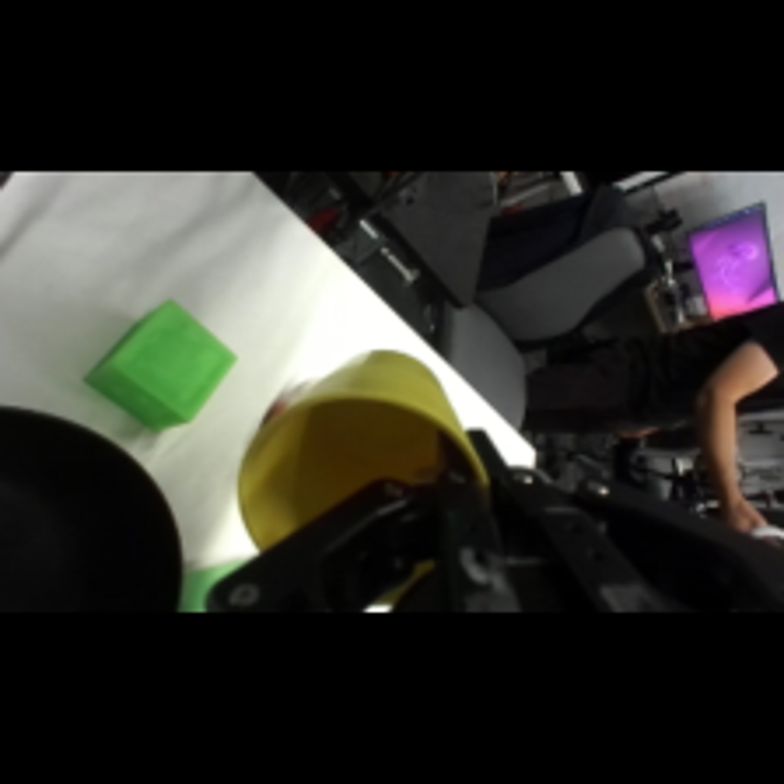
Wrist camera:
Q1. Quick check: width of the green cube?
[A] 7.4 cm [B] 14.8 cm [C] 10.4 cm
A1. A

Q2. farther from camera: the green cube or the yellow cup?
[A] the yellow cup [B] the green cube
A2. B

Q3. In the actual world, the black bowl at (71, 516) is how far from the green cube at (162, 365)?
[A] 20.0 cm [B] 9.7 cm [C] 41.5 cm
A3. B

